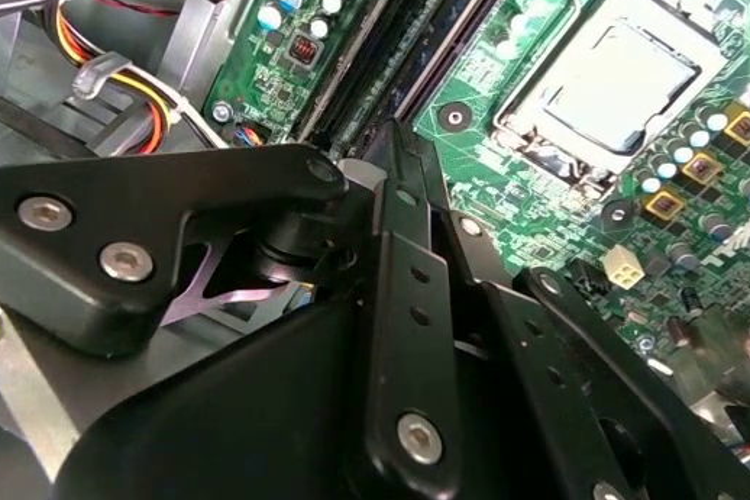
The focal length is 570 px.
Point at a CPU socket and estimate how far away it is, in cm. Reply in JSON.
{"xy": [631, 61], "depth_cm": 18.5}
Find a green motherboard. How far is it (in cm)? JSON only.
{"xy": [626, 119], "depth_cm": 19.4}
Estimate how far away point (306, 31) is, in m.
0.188
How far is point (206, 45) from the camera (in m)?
0.210
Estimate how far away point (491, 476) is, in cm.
7.1
